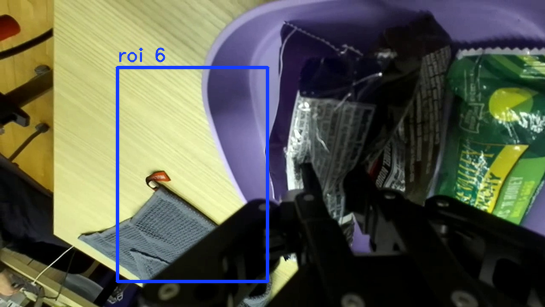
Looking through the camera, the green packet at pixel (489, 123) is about 13 cm away.
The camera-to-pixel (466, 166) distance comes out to 14 cm.
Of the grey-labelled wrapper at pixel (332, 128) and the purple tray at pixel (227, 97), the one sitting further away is the purple tray.
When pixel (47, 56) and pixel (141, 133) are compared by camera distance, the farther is pixel (47, 56).
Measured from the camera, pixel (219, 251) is 9 cm away.
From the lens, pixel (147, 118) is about 25 cm away.
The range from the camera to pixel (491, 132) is 13 cm.
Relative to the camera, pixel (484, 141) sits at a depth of 13 cm.
